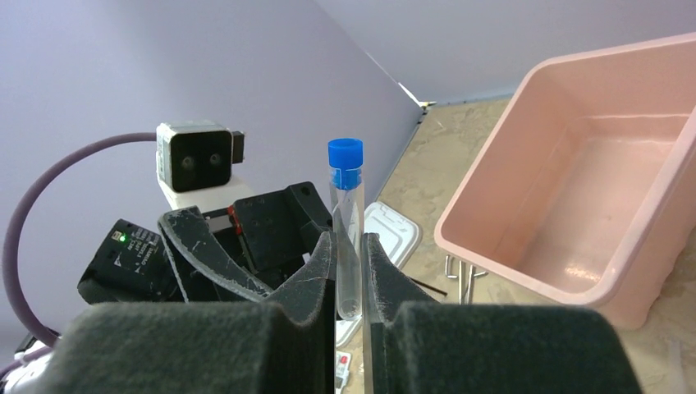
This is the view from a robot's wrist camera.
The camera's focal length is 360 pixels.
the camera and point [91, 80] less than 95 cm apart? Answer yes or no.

Yes

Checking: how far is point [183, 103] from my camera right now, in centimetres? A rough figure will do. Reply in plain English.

The depth of point [183, 103] is 72 cm.

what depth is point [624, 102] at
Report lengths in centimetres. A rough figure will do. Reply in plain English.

Point [624, 102] is at a depth of 44 cm.

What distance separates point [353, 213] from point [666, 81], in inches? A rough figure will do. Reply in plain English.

Point [353, 213] and point [666, 81] are 17 in apart.

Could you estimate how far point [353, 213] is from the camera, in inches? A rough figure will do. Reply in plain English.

From the lens, point [353, 213] is about 5 in away.

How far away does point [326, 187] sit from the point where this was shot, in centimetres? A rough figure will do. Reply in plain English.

In this image, the depth of point [326, 187] is roughly 89 cm.

